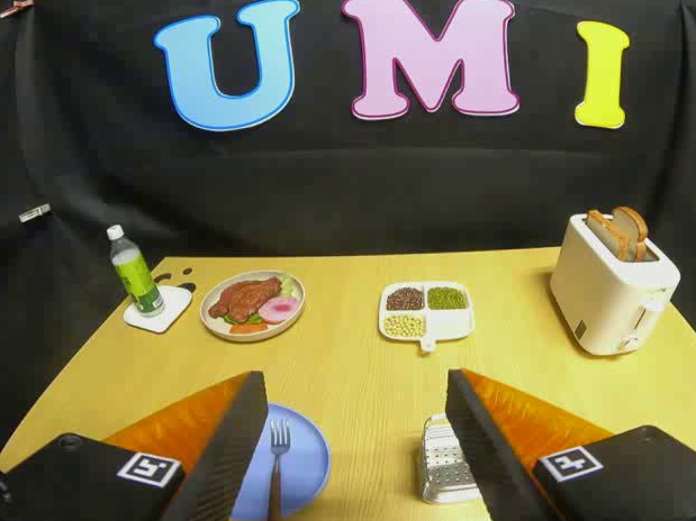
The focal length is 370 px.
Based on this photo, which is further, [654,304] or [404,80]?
[404,80]

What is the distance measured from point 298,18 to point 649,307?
0.82 metres

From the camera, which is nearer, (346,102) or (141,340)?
(141,340)

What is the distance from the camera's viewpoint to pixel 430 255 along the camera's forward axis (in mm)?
800

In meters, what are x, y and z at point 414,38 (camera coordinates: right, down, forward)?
(0.126, -0.486, 0.577)

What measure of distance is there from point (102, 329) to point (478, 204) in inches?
33.95

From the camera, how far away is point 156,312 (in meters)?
0.66

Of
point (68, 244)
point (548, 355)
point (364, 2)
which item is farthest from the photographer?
point (68, 244)

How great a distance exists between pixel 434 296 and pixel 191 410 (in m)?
0.57

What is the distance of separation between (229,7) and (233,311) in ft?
2.29

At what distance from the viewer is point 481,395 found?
4.72 inches

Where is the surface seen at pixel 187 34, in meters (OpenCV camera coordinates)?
(-0.348, -0.540, 0.582)

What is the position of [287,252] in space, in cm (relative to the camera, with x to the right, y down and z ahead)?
(-14.7, -2.2, 88.4)

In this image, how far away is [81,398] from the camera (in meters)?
0.45

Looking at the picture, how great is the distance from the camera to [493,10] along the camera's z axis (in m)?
0.52

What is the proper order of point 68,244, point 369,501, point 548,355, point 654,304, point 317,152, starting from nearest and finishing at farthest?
point 369,501
point 654,304
point 548,355
point 317,152
point 68,244

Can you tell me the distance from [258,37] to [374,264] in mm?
604

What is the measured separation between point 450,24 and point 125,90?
736 millimetres

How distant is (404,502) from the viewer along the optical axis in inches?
12.18

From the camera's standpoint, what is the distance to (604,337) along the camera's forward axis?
0.42 meters

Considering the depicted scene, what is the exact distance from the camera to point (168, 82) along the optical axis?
2.134 feet

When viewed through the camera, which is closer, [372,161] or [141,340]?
[141,340]

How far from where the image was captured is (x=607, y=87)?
1.880 feet
